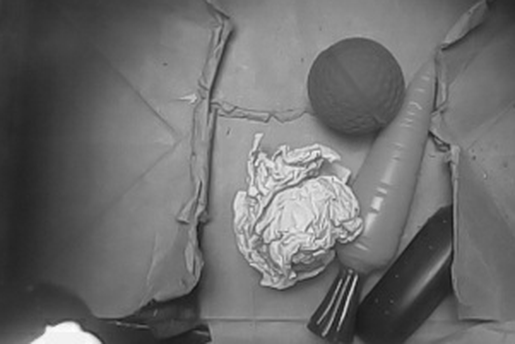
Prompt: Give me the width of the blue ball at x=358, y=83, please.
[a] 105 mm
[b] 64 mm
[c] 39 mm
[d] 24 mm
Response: c

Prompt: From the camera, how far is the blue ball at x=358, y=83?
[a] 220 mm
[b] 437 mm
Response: a

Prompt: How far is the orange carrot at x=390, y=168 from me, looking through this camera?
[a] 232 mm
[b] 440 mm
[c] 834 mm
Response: a

